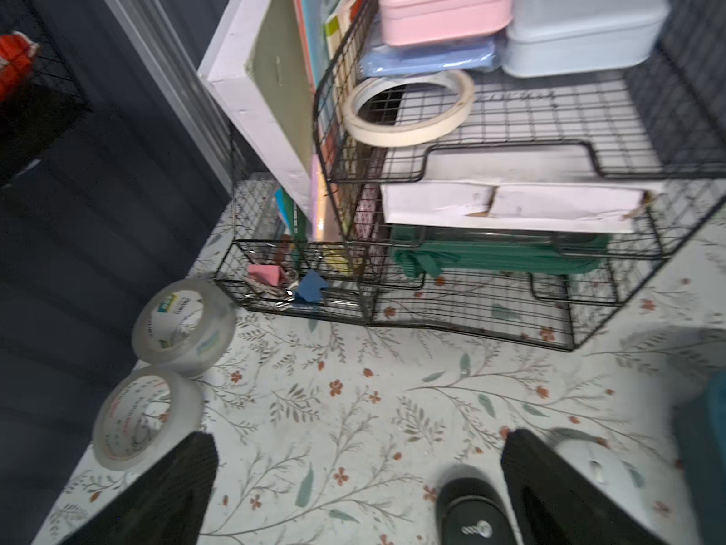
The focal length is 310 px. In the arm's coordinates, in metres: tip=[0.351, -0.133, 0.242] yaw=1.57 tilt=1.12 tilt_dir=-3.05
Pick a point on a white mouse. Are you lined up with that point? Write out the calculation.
White mouse: at (593, 460)
Where the gripper would land if it went straight down: (400, 490)
Offset right in the picture ≈ 0.165 m
Offset up in the picture ≈ 0.017 m
Picture right, in the arm's axes = (cos(yaw), sin(yaw)) = (cos(1.57), sin(1.57)) = (0.001, 1.000)
Picture up, in the arm's axes = (-sin(yaw), cos(yaw)) = (-1.000, 0.001)
Move = offset right × picture right + offset up × picture up = 0.165 × (0.001, 1.000) + 0.017 × (-1.000, 0.001) = (-0.017, 0.165) m
New position = tip + move = (0.351, -0.133) + (-0.017, 0.165) = (0.334, 0.032) m
Distance to move = √((-0.017)² + 0.165²) = 0.166 m
Lined up (within 0.02 m)? 0.166 ≥ 0.02, so no
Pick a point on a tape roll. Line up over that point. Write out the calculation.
Tape roll: at (378, 135)
Where the gripper would land if it went straight down: (400, 490)
Offset right in the picture ≈ 0.015 m, after correcting for the viewing angle (in raw pixels, the point is left of the landing spot)
Offset up in the picture ≈ 0.173 m
Picture right, in the arm's axes = (cos(yaw), sin(yaw)) = (cos(1.57), sin(1.57)) = (0.001, 1.000)
Picture up, in the arm's axes = (-sin(yaw), cos(yaw)) = (-1.000, 0.001)
Move = offset right × picture right + offset up × picture up = 0.015 × (0.001, 1.000) + 0.173 × (-1.000, 0.001) = (-0.173, 0.015) m
New position = tip + move = (0.351, -0.133) + (-0.173, 0.015) = (0.178, -0.118) m
Distance to move = √((-0.173)² + 0.015²) = 0.174 m
Lined up before moving (within 0.02 m)? 0.174 ≥ 0.02, so no
